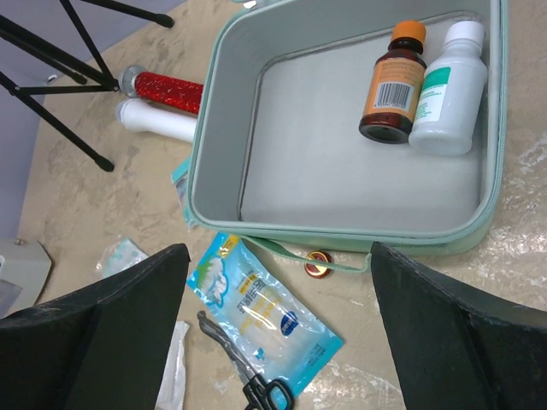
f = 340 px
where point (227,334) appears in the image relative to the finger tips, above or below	Below.
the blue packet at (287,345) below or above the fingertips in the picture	Below.
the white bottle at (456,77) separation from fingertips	19.9 cm.
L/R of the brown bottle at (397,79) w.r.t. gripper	Right.
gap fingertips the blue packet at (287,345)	19.6 cm.
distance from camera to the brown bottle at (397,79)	27.1 cm.
